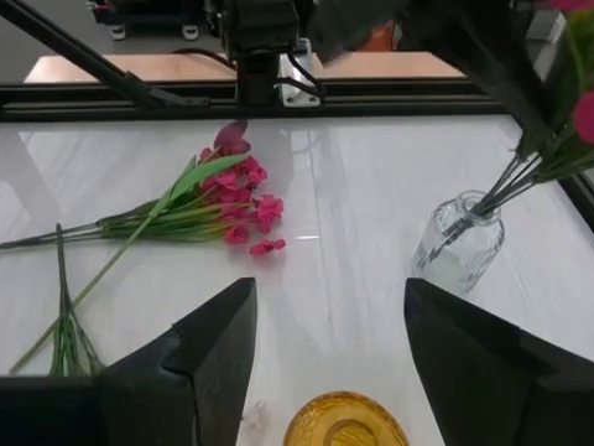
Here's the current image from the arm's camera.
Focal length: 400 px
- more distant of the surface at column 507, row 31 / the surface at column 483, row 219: The surface at column 483, row 219.
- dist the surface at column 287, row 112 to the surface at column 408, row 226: 23.2 centimeters.
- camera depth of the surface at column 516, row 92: 17.6 centimeters.
